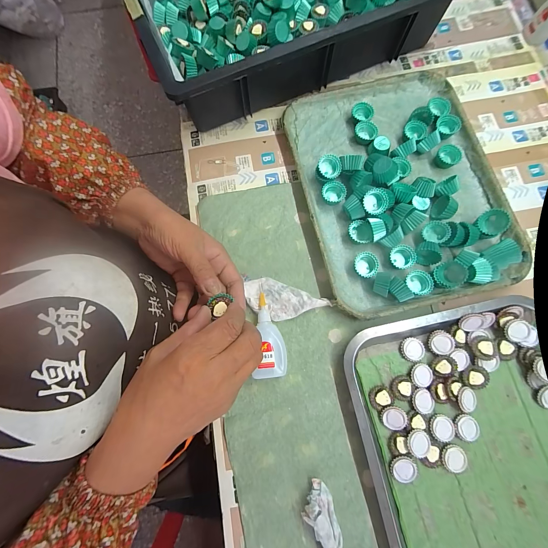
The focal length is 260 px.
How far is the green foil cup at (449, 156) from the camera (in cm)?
37.2
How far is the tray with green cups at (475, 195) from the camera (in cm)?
36.0
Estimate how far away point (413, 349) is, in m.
0.320
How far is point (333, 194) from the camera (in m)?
0.355
